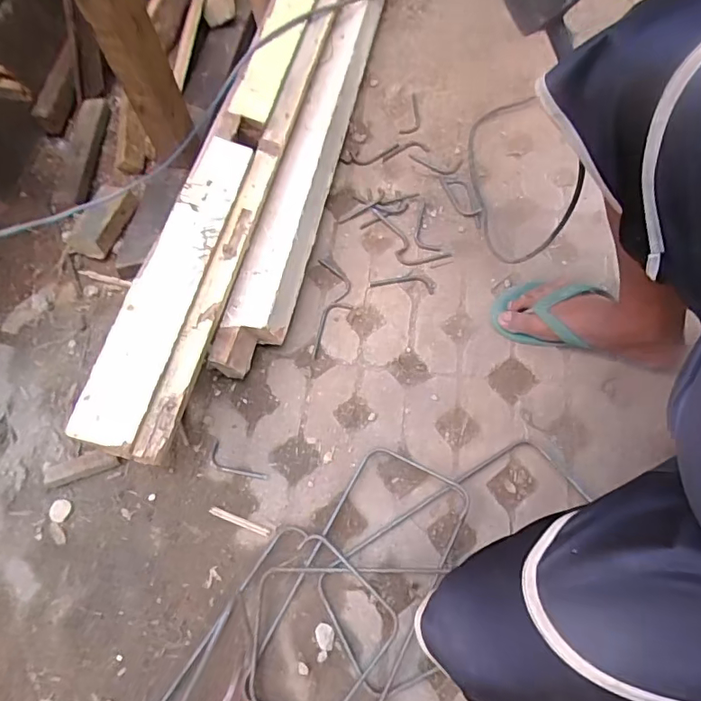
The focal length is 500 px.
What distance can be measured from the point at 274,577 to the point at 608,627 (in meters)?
0.407

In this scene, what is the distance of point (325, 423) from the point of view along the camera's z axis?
0.734 metres

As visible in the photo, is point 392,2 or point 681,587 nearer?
point 681,587

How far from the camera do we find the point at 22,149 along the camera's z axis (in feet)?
2.971

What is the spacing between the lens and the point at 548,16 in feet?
1.385

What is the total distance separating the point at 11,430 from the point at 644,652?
2.688ft

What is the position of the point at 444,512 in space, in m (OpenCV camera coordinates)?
(0.127, 0.219, 0.675)

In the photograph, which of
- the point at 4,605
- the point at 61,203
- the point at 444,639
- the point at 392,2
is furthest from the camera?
the point at 392,2

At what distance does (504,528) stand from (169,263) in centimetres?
56.5

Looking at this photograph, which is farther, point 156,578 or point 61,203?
point 61,203

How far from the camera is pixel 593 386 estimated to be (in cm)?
72.3

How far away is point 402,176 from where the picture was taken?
89.0cm

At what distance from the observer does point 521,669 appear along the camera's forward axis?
385mm

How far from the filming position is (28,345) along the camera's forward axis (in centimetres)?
79.6

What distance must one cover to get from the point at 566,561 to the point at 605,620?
0.049 meters

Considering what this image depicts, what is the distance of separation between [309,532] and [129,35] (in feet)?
2.271

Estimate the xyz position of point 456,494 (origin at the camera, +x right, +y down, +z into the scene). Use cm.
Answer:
(14.4, 19.5, 67.8)

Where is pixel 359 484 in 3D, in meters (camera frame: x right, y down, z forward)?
(0.012, 0.187, 0.698)

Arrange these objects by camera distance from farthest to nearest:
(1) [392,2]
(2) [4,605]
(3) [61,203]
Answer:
(1) [392,2] → (3) [61,203] → (2) [4,605]

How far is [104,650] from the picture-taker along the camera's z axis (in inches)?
24.73

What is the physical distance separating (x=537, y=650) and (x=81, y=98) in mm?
1139

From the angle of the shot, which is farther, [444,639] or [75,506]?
[75,506]

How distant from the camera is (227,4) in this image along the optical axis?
957 mm
